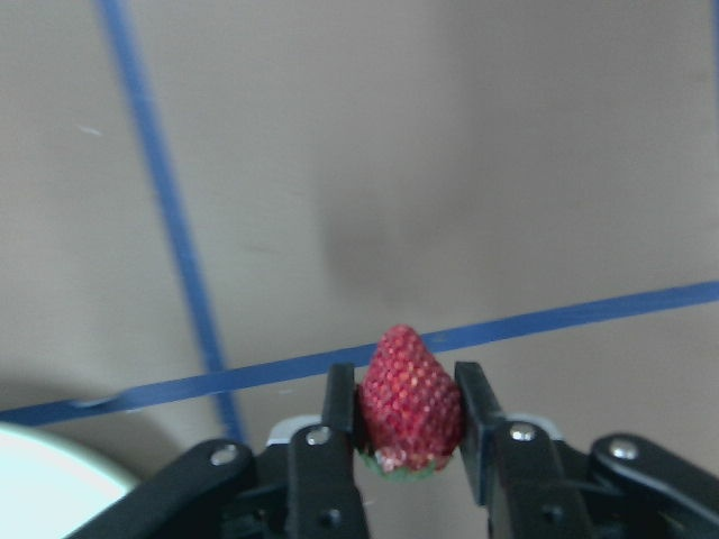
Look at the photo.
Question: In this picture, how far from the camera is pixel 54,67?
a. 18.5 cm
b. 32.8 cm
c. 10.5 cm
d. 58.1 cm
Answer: a

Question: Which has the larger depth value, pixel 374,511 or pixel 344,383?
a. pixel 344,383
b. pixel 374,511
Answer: b

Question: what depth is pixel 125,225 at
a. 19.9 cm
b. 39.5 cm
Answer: a

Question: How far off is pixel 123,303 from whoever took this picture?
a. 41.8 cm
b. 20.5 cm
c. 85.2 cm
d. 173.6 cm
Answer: b

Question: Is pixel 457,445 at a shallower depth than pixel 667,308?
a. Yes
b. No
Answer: a

